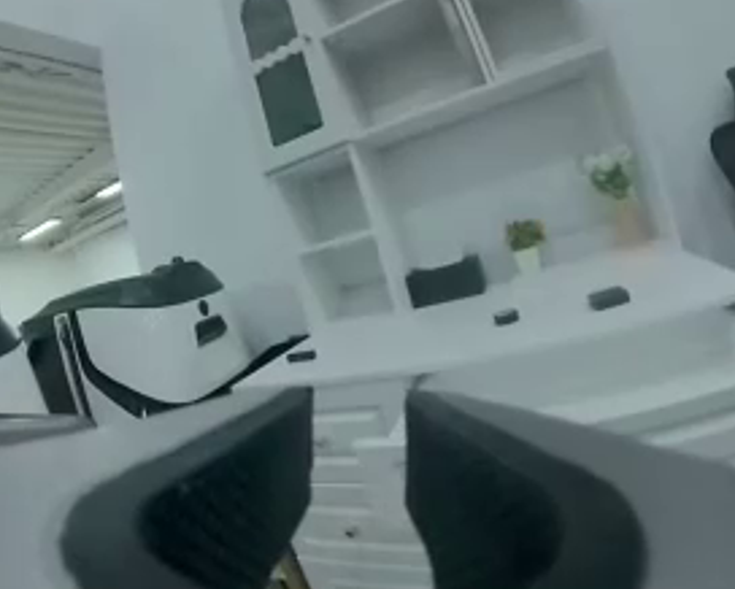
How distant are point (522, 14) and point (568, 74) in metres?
0.259

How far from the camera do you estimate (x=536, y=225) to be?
1.071 meters

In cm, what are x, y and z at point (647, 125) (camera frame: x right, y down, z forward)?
(65.5, -35.9, 78.2)

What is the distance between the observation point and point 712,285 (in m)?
0.574

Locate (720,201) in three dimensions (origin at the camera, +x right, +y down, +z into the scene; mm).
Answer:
(1009, -212, 940)

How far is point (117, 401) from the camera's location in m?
1.082

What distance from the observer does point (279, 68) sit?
1.049m

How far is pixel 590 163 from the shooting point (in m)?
0.916

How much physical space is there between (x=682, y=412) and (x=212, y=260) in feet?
5.199

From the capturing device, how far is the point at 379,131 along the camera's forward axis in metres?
1.013

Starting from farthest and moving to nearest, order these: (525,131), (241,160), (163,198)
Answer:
(163,198), (241,160), (525,131)

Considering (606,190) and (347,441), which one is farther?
(606,190)

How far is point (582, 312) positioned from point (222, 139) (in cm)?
137.4

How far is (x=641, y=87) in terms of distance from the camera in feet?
3.033

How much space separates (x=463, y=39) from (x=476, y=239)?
1.938ft

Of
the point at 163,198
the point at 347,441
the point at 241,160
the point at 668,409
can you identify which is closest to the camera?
the point at 668,409

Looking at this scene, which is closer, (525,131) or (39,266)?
(525,131)

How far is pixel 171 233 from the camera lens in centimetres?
167.0

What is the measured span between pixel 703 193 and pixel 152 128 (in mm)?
2095

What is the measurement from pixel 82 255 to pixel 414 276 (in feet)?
18.518

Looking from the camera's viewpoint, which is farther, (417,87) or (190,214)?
(190,214)

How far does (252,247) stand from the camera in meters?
1.518

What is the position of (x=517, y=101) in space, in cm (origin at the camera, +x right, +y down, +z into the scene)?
(45.6, -55.8, 107.9)
